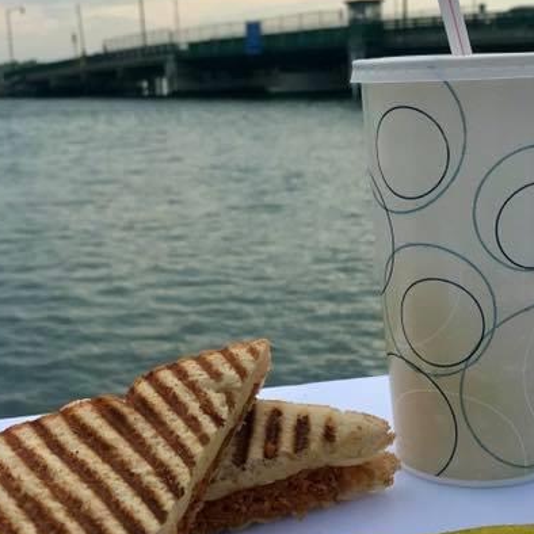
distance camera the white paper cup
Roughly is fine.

582 mm.

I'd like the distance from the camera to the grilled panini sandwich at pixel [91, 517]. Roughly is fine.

516 mm.

